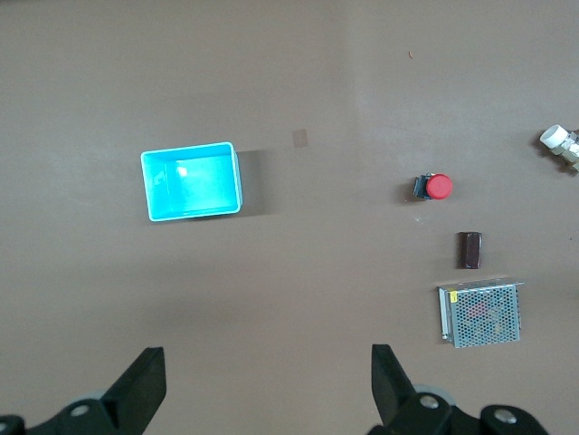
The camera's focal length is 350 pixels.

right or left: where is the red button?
right
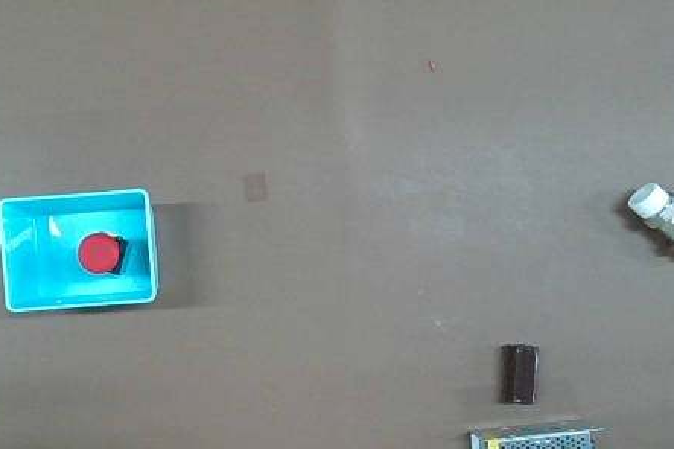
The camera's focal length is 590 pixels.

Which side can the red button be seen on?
left
